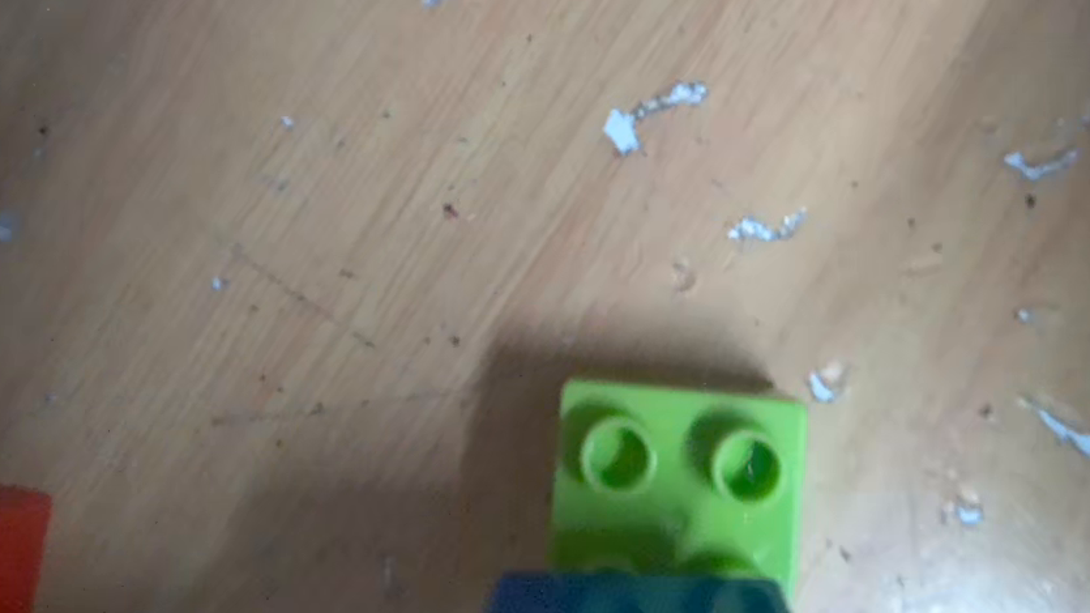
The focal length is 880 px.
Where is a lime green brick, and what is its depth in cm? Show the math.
Location: (678, 489)
Endpoints: (556, 472), (799, 496)
Size in pixels = √((799 - 556)² + (496 - 472)²) = 244 px
Real size ≈ 3.0 cm
Distance = focal length · real size / size in pixels = 880 · 3.0 / 244 = 10.8 cm
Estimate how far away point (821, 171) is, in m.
0.131
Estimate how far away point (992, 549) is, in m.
0.130
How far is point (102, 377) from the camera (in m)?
0.126
